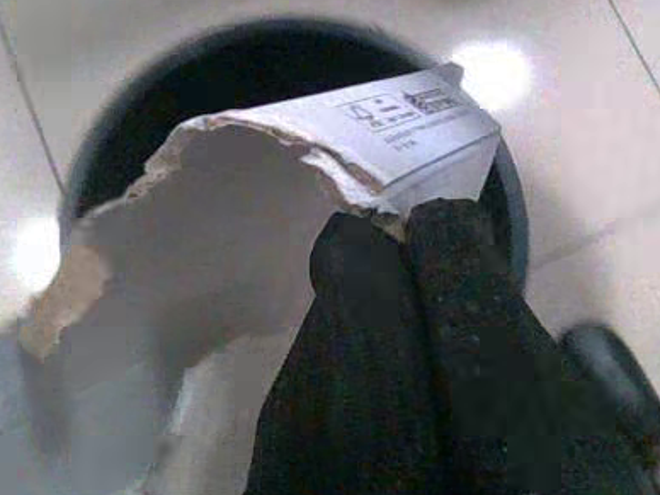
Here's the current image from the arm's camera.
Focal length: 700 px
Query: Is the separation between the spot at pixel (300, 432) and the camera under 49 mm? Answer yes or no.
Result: No
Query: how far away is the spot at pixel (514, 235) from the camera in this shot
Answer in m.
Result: Approx. 0.364 m
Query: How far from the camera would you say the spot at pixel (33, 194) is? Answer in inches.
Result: Approx. 24.6 in
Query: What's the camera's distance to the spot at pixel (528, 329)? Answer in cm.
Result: Approx. 6.8 cm
